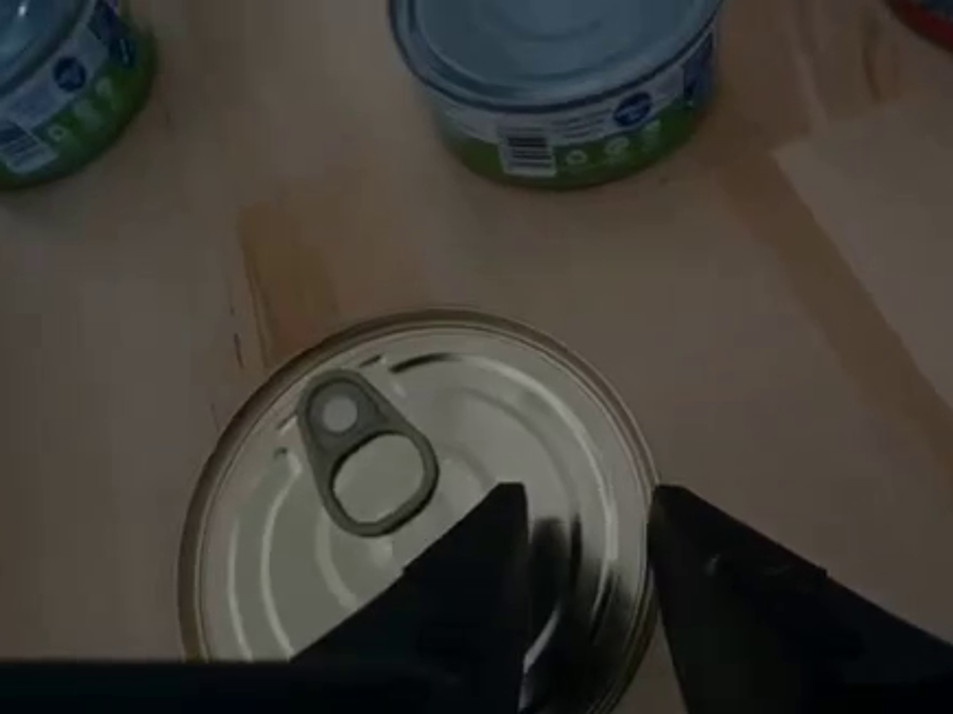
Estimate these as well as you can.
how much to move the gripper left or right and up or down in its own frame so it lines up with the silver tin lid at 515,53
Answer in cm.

You'd move 1.5 cm left and 7.5 cm up.

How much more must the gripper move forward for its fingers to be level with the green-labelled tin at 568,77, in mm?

81 mm or so.

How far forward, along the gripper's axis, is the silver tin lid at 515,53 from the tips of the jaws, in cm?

Roughly 8.8 cm ahead of the tips.

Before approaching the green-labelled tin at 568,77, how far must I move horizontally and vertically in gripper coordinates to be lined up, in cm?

Move 0.3 cm left and 6.9 cm up.

